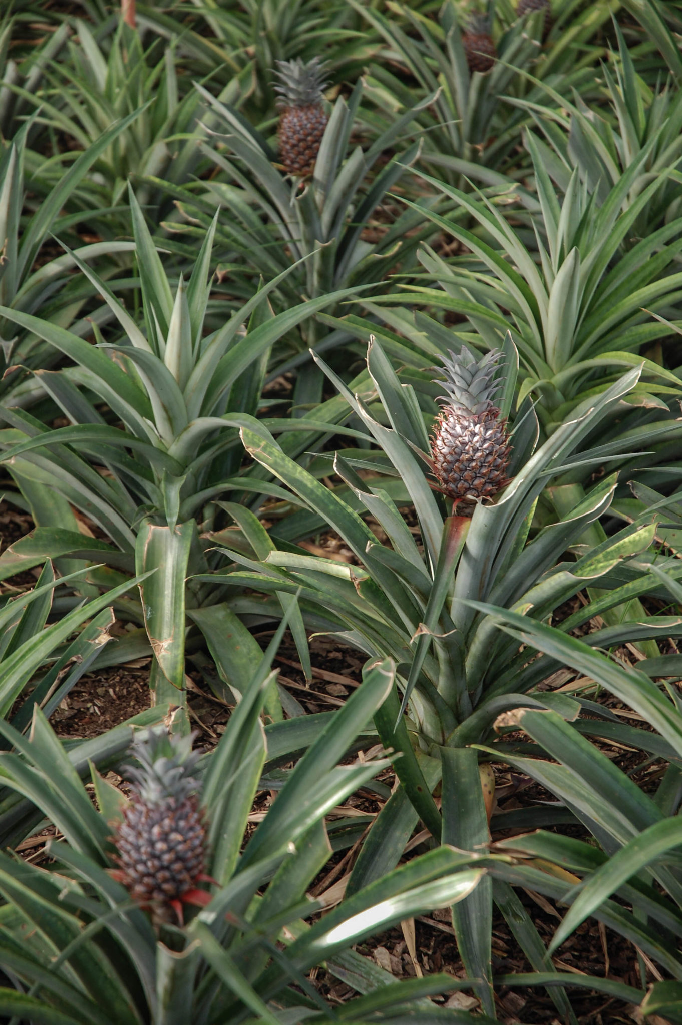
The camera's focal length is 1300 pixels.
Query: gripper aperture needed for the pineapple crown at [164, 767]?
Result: Around 0.08m
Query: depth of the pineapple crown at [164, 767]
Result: Around 1.30m
